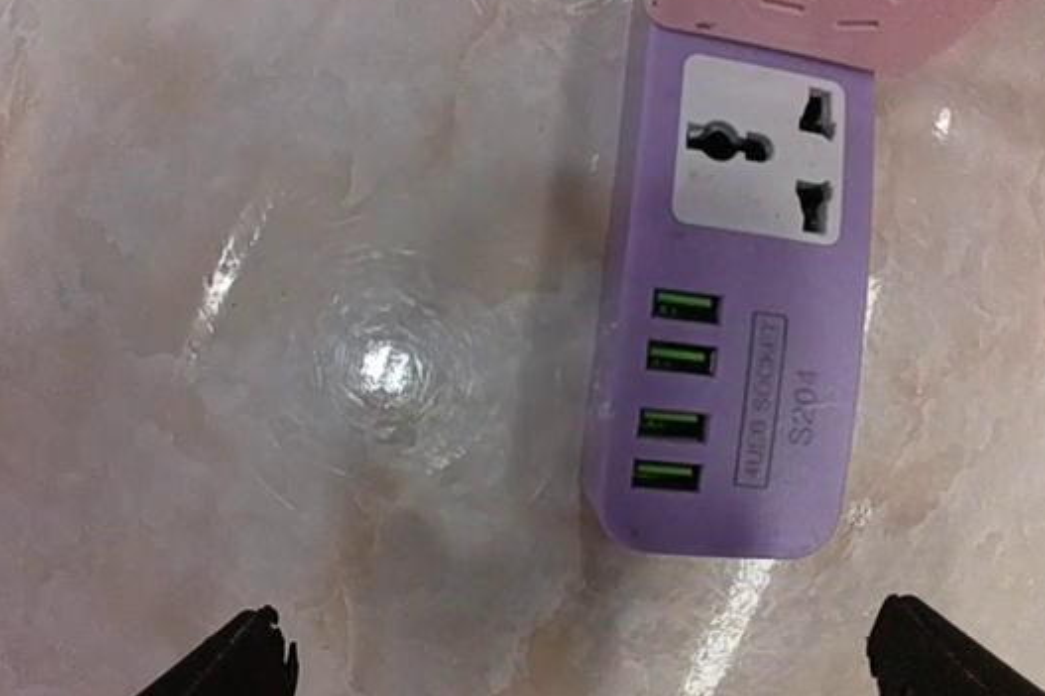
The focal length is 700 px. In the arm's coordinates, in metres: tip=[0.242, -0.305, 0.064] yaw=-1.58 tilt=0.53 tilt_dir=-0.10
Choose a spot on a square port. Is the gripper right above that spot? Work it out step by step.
Square port: at (667, 357)
Spot straight below the gripper: (563, 548)
Gap right in the image ≈ 0.019 m
Gap up in the image ≈ 0.043 m
Image right, in the arm's axes = (cos(yaw), sin(yaw)) = (cos(-1.58), sin(-1.58)) = (-0.009, -1.000)
Image up, in the arm's axes = (-sin(yaw), cos(yaw)) = (1.000, -0.009)
Move = gap right × image right + gap up × image up = 0.019 × (-0.009, -1.000) + 0.043 × (1.000, -0.009) = (0.043, -0.019) m
Target = tip + move = (0.242, -0.305) + (0.043, -0.019) = (0.285, -0.324) m
Distance to move = √(0.043² + (-0.019)²) = 0.047 m
Lined up (within 0.02 m)? 0.047 ≥ 0.02, so no
